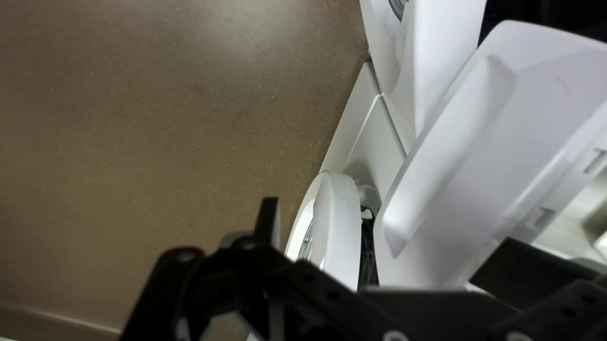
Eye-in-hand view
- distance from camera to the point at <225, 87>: 97.6 cm
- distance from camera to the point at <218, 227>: 122.6 cm
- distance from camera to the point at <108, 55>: 94.8 cm
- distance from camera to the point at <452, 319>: 8.5 cm
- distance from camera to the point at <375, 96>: 67.5 cm
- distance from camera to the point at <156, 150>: 108.3 cm
